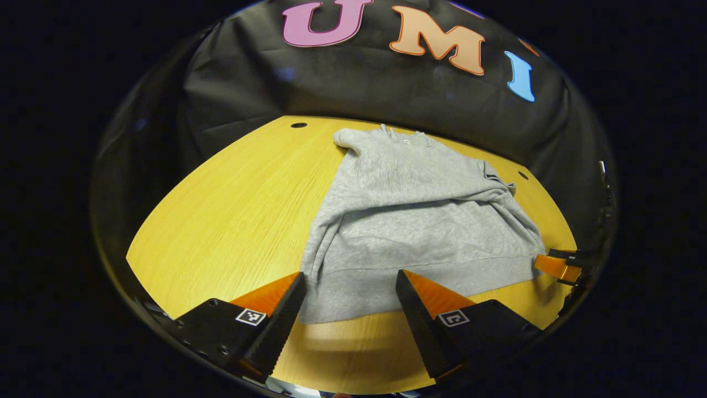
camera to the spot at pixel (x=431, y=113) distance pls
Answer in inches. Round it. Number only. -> 19
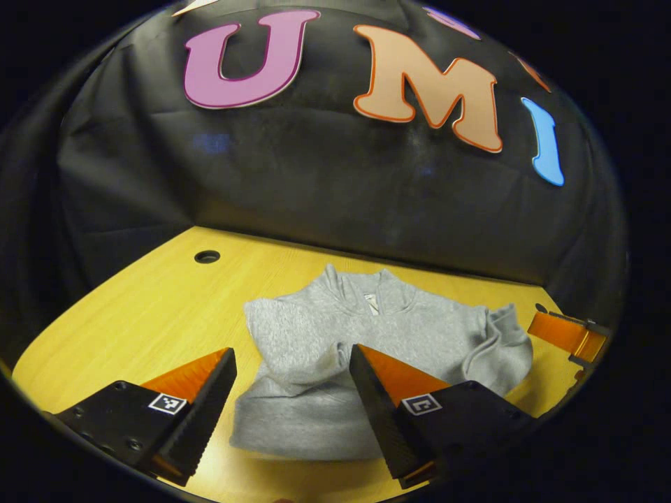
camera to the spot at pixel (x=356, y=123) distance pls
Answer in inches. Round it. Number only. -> 13
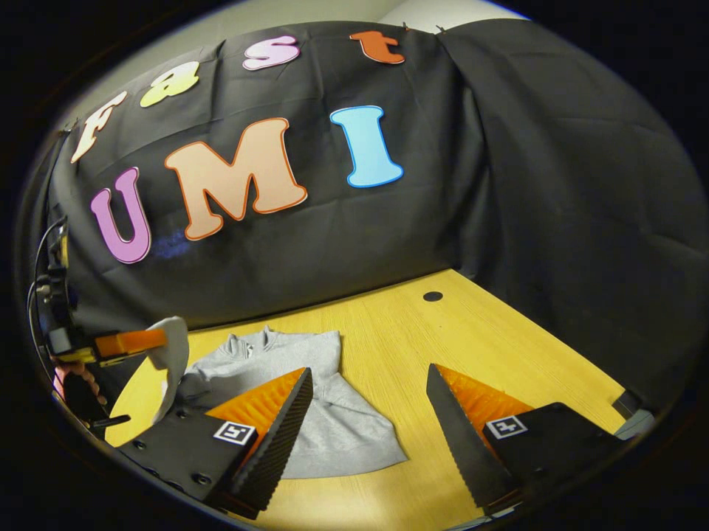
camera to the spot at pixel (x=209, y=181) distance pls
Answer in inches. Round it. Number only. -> 22
